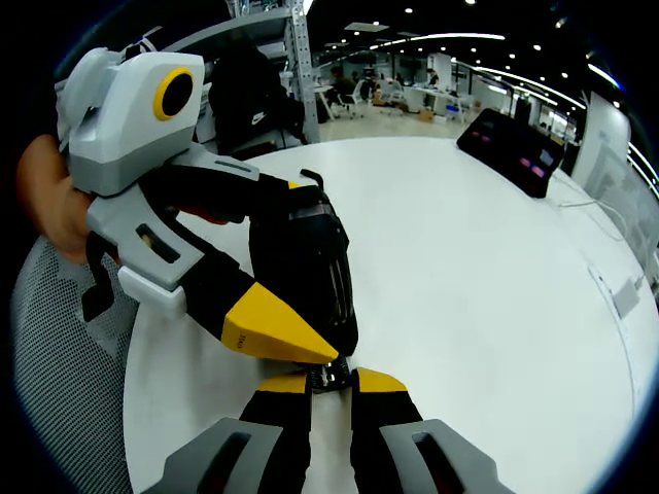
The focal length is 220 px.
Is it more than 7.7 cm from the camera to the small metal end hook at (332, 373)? Yes.
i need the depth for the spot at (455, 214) Around 23.4 cm.
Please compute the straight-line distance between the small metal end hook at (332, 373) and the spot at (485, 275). Around 16.3 cm.
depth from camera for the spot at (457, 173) Around 30.9 cm.
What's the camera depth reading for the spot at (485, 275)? Around 17.0 cm.
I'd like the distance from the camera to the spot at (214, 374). Around 13.4 cm.
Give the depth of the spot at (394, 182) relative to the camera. Around 29.1 cm.
